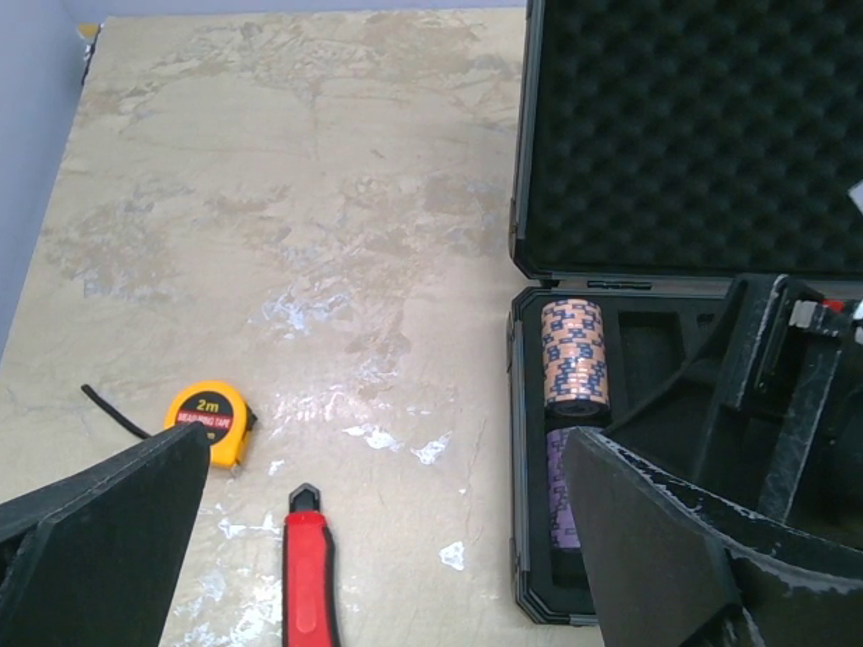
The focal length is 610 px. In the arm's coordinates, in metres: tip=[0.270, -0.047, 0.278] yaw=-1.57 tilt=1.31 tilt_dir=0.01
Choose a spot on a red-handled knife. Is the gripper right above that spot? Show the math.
Red-handled knife: at (309, 614)
Going straight down, the gripper lands at: (413, 565)
Gap right in the image ≈ -0.061 m
Gap up in the image ≈ -0.030 m
Image right, in the arm's axes = (cos(yaw), sin(yaw)) = (cos(-1.57), sin(-1.57)) = (0.001, -1.000)
Image up, in the arm's axes = (-sin(yaw), cos(yaw)) = (1.000, 0.001)
Move = gap right × image right + gap up × image up = -0.061 × (0.001, -1.000) + (-0.030) × (1.000, 0.001) = (-0.030, 0.061) m
Target = tip + move = (0.270, -0.047) + (-0.030, 0.061) = (0.240, 0.014) m
Length of the move = √((-0.030)² + 0.061²) = 0.068 m
Lined up (within 0.02 m)? 0.068 ≥ 0.02, so no
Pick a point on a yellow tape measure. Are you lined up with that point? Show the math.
Yellow tape measure: at (211, 404)
Going straight down, the gripper lands at: (413, 565)
Gap right in the image ≈ -0.139 m
Gap up in the image ≈ 0.101 m
Image right, in the arm's axes = (cos(yaw), sin(yaw)) = (cos(-1.57), sin(-1.57)) = (0.001, -1.000)
Image up, in the arm's axes = (-sin(yaw), cos(yaw)) = (1.000, 0.001)
Move = gap right × image right + gap up × image up = -0.139 × (0.001, -1.000) + 0.101 × (1.000, 0.001) = (0.101, 0.139) m
Target = tip + move = (0.270, -0.047) + (0.101, 0.139) = (0.371, 0.092) m
Length of the move = √(0.101² + 0.139²) = 0.172 m
Lined up (within 0.02 m)? 0.172 ≥ 0.02, so no
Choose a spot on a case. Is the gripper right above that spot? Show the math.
Case: at (709, 112)
Going straight down, the gripper lands at: (413, 565)
Gap right in the image ≈ 0.193 m
Gap up in the image ≈ 0.261 m
Image right, in the arm's axes = (cos(yaw), sin(yaw)) = (cos(-1.57), sin(-1.57)) = (0.001, -1.000)
Image up, in the arm's axes = (-sin(yaw), cos(yaw)) = (1.000, 0.001)
Move = gap right × image right + gap up × image up = 0.193 × (0.001, -1.000) + 0.261 × (1.000, 0.001) = (0.261, -0.193) m
Target = tip + move = (0.270, -0.047) + (0.261, -0.193) = (0.531, -0.240) m
Length of the move = √(0.261² + (-0.193)²) = 0.325 m
Lined up (within 0.02 m)? 0.325 ≥ 0.02, so no
